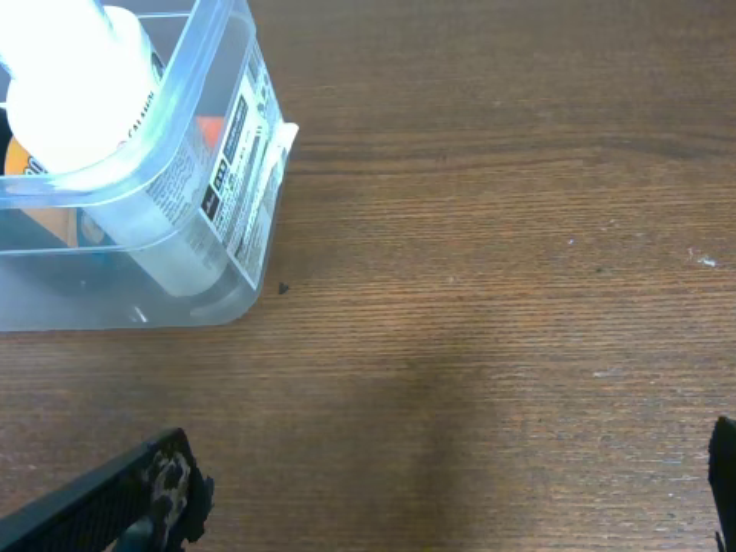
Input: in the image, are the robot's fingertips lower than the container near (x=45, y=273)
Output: Yes.
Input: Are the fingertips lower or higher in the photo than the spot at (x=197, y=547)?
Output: The fingertips are higher in the photo.
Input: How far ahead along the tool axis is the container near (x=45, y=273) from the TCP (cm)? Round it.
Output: About 9 centimeters, forward only.
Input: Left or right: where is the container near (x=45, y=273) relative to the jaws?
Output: left
